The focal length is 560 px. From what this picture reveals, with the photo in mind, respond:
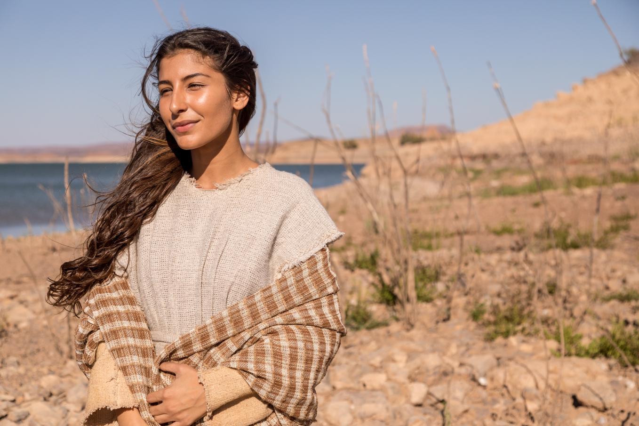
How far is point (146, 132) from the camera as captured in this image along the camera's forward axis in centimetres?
165

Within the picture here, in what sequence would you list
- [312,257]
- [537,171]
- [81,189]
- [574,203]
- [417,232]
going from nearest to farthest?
[312,257], [81,189], [574,203], [417,232], [537,171]

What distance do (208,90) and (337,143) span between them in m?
1.89

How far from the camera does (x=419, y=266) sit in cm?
446

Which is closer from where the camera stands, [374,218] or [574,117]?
[374,218]

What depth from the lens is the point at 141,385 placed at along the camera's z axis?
136 centimetres

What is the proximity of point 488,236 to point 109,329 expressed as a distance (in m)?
5.37

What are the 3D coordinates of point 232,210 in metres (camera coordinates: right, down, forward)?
(-0.22, -0.01, 1.43)

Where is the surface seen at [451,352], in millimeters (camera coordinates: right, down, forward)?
(755, 794, 3217)

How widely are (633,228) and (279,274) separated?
18.9 feet

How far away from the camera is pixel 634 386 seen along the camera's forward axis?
9.06ft

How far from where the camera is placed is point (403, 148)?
1227 inches

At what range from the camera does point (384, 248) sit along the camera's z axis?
4043 mm

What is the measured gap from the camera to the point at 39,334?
3.73 m

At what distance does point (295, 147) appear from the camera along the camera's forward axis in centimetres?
412

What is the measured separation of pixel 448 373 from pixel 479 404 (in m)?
0.27

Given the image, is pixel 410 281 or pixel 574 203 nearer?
pixel 410 281

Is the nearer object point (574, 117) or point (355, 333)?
point (355, 333)

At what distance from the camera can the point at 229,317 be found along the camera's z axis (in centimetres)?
137

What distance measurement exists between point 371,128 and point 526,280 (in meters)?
1.69

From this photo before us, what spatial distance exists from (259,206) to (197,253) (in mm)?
193

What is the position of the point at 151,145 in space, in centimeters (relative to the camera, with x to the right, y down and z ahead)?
(-48, -20, 163)

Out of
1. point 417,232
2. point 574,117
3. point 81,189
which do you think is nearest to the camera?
point 81,189
